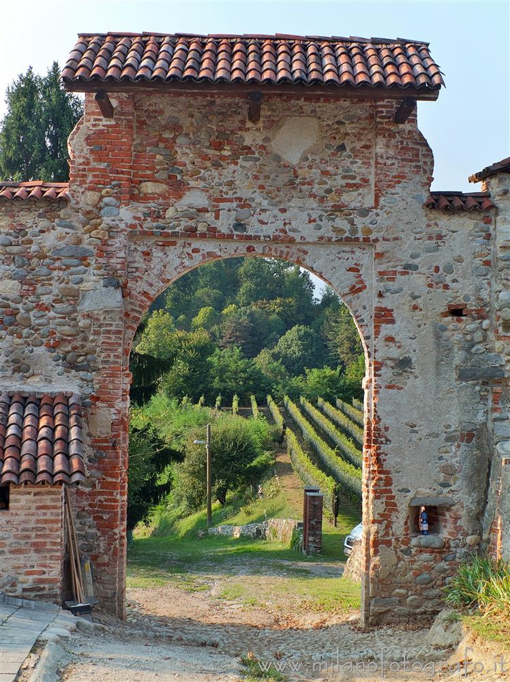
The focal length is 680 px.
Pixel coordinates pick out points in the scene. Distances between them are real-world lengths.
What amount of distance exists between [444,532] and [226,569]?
7209 millimetres

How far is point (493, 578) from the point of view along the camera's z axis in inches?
273

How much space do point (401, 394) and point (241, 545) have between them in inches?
467

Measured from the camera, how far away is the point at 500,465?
7.46m

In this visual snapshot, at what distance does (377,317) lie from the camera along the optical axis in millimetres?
7766

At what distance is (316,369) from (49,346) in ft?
139

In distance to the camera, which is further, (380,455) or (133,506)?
(133,506)

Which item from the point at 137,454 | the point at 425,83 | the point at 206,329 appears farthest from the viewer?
the point at 206,329

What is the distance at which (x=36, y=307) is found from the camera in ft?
25.1

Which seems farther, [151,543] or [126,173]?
[151,543]

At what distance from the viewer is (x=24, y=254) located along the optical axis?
7676 mm

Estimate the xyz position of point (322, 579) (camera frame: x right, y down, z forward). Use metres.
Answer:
(1.23, 4.32, 12.31)

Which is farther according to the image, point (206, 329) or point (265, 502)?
point (206, 329)

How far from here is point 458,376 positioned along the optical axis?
7770 millimetres

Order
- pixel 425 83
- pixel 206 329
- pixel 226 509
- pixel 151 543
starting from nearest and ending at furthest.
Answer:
pixel 425 83 → pixel 151 543 → pixel 226 509 → pixel 206 329

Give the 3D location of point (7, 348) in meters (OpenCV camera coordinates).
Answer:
(-2.77, 0.08, 7.60)

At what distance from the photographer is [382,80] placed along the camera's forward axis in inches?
283

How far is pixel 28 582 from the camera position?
655cm

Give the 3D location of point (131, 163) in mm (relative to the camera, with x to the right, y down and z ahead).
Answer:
(-1395, -2013, 7695)

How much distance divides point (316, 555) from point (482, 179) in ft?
35.0

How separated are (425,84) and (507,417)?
12.4 feet

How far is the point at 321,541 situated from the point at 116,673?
1182 centimetres

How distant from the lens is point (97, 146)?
7.65 metres
